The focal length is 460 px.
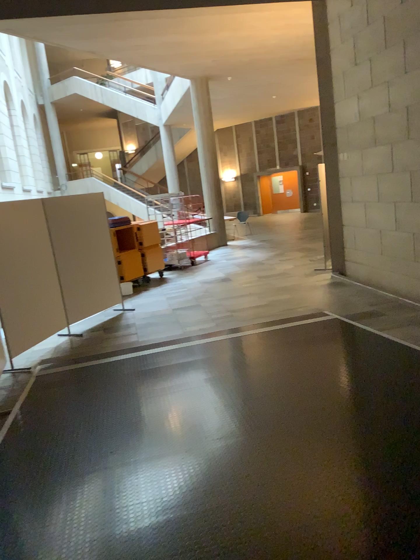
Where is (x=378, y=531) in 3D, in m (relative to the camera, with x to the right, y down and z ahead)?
(0.72, 1.09, 2.00)

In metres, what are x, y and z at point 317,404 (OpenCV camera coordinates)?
(0.75, 0.89, 3.29)

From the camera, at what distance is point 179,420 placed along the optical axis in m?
3.34

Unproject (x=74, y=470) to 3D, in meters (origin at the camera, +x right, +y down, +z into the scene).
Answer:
(-0.84, 1.18, 2.85)

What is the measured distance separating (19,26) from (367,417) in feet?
11.7

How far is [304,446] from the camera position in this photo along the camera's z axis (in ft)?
9.03

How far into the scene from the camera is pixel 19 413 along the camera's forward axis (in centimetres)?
409

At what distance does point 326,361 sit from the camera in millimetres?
4176

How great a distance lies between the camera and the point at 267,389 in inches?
145

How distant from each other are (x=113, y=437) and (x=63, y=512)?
79 centimetres

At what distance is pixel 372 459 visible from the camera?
254 cm

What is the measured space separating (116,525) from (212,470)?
23.8 inches

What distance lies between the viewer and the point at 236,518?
219 cm

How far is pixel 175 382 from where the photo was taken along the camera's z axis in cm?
411

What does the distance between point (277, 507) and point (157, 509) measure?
1.99ft

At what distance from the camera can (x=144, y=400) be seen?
12.5 ft
